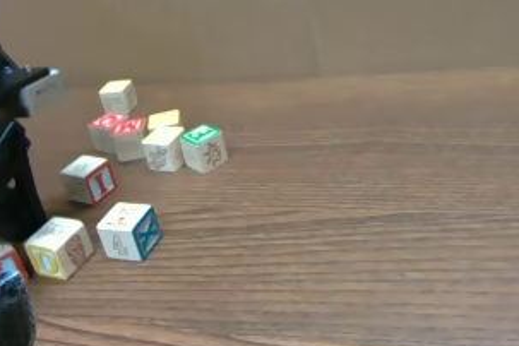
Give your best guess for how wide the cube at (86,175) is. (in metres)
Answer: 0.041
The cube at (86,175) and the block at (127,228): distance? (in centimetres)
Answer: 10.1
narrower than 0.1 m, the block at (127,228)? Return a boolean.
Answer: true
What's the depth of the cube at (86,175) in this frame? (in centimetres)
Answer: 46.8
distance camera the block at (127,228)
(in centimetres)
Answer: 39.0
